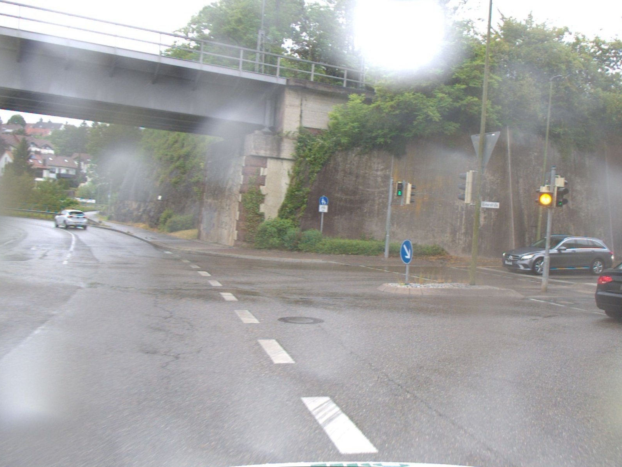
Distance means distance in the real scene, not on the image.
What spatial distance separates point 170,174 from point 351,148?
25.7 metres

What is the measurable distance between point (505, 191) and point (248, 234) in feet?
40.6

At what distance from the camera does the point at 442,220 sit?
28.8 m

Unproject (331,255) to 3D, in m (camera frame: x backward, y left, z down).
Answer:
(-27.75, -0.89, 0.90)

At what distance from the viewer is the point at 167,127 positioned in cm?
3614

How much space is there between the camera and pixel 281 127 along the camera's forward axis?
31966mm

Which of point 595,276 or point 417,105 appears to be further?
point 417,105

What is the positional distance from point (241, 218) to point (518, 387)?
2534 centimetres

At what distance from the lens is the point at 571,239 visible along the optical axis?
80.7ft

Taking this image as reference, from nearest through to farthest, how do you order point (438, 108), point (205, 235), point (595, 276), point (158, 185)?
point (595, 276), point (438, 108), point (205, 235), point (158, 185)

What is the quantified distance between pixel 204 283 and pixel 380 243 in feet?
42.0

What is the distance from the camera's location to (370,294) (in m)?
15.3

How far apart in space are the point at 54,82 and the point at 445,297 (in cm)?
2118

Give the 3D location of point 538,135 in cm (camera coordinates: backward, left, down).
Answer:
(-2943, -1078, -441)

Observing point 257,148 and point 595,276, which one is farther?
point 257,148

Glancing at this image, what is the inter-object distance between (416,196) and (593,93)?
33.2 feet

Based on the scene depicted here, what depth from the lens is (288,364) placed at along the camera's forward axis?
7.37 meters

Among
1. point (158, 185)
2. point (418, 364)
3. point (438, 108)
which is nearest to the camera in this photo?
point (418, 364)

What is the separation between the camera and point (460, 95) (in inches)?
1082

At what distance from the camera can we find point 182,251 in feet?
99.6

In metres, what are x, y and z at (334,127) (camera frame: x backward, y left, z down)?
(-30.24, -1.14, -4.88)

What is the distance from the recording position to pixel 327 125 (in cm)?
3249

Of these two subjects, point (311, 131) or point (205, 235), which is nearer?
point (311, 131)
